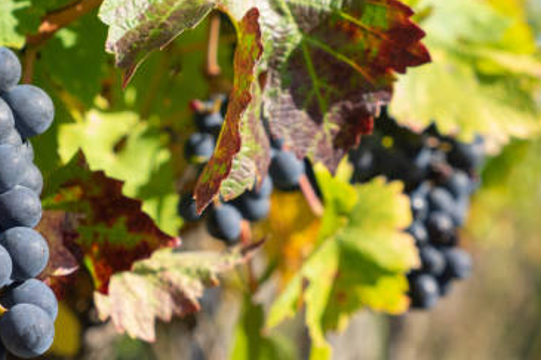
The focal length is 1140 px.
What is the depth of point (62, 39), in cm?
39.9
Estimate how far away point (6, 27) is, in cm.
36.8
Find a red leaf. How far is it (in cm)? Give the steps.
Position in the image: (104, 221)
Edges: (60, 171), (138, 260)
Size in pixels = √((138 - 60)² + (260 - 171)²) = 118 px
Real size ≈ 3.8 cm
Depth = focal length × real size / size in pixels = 1140 × 3.8 / 118 = 36.7 cm
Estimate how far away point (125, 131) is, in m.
0.440
